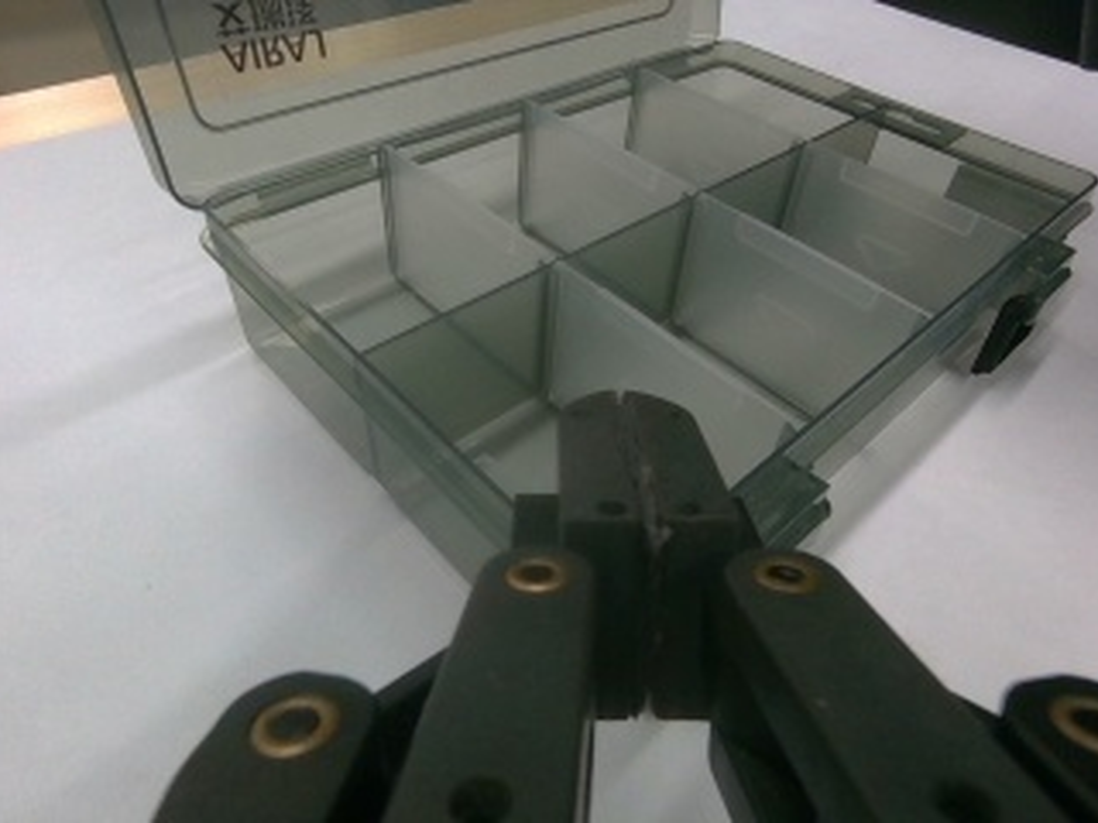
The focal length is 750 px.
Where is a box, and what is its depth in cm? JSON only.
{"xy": [547, 200], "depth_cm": 22.2}
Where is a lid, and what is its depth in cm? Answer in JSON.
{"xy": [265, 80], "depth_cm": 15.8}
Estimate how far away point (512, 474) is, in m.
0.168
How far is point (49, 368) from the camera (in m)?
0.182
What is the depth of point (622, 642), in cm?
7.8
